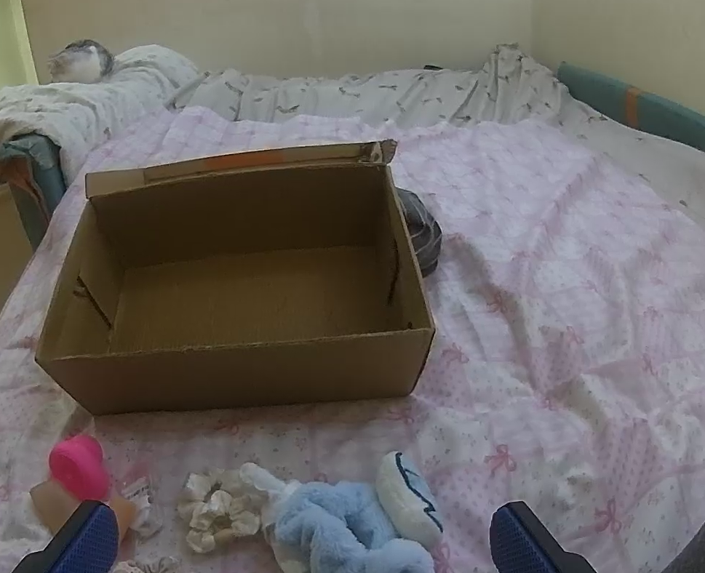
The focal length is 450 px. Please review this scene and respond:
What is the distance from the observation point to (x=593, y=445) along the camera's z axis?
27.6cm

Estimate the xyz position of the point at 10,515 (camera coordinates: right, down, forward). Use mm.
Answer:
(-251, 155, 224)

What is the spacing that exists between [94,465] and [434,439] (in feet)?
0.780

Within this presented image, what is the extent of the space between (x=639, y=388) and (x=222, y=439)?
13.63 inches

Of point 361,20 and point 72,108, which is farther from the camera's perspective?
point 361,20

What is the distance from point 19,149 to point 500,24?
1.822m

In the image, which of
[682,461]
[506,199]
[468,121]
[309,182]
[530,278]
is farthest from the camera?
[468,121]

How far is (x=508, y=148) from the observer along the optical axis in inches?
35.74

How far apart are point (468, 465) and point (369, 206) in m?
0.258

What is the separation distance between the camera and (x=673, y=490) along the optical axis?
0.699 ft

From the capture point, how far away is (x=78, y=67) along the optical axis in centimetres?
97.4

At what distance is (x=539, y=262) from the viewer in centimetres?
48.9

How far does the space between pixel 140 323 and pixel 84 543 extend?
0.361m

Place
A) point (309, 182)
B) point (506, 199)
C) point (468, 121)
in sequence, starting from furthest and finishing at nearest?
1. point (468, 121)
2. point (506, 199)
3. point (309, 182)

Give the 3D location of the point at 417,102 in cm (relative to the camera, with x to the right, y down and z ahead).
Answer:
(20.3, -56.3, 126.8)

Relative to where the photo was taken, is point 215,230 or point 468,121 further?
point 468,121

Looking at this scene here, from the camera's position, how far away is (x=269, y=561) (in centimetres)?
22.7

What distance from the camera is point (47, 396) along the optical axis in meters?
0.340

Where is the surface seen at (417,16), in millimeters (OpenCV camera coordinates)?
(291, -1134, 1602)

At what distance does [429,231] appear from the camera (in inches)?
18.96

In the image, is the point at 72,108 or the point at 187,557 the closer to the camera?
the point at 187,557

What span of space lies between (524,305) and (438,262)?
0.124 meters

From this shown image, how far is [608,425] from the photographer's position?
278mm
